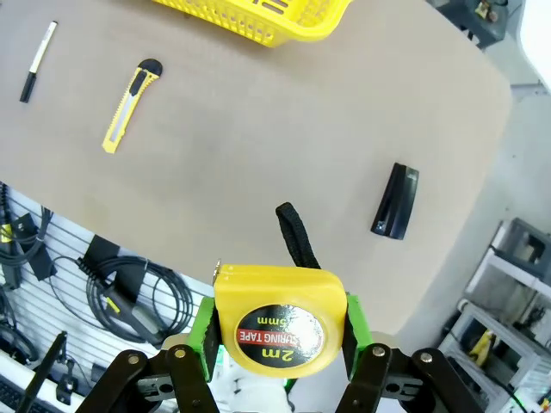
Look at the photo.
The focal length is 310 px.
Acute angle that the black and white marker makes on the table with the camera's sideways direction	68°
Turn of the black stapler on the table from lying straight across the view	73°
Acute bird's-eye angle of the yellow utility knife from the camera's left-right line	56°
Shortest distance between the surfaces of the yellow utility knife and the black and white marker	0.160 metres
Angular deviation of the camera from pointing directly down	16°
